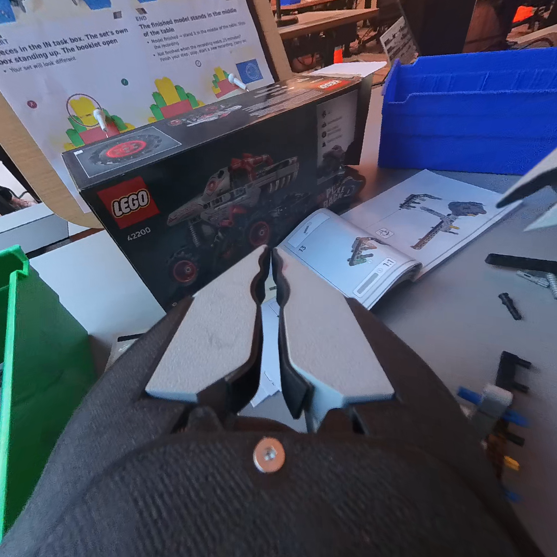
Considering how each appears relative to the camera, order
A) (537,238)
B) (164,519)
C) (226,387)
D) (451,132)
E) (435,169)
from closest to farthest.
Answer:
(164,519) < (226,387) < (537,238) < (451,132) < (435,169)

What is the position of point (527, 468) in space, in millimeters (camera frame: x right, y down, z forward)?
(147, 113, 162)

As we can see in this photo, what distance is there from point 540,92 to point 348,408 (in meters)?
0.42

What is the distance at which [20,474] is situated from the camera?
10.3 centimetres

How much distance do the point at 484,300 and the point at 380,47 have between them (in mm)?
5739

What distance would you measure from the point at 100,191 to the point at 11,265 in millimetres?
107

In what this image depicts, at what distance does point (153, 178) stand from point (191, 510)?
188mm

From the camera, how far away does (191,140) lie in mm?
193

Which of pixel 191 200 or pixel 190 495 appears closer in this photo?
pixel 190 495

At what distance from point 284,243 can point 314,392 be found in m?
0.24

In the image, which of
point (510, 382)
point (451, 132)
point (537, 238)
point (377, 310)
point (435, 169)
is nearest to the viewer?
point (510, 382)

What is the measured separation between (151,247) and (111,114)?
0.17m

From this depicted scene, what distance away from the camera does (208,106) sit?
0.818ft

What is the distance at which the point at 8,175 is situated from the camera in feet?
7.38

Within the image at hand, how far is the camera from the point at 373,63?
10.89 inches

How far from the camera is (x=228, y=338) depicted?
3.11 inches

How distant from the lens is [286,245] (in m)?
0.29

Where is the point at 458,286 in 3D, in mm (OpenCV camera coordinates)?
(169, 7, 252)

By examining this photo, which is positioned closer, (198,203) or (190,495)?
(190,495)

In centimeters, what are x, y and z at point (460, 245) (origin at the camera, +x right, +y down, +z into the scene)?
(19.2, -3.5, 28.2)

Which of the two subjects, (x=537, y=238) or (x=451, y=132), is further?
(x=451, y=132)

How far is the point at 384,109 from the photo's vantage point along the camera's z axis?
1.149 ft

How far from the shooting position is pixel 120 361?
7.1cm
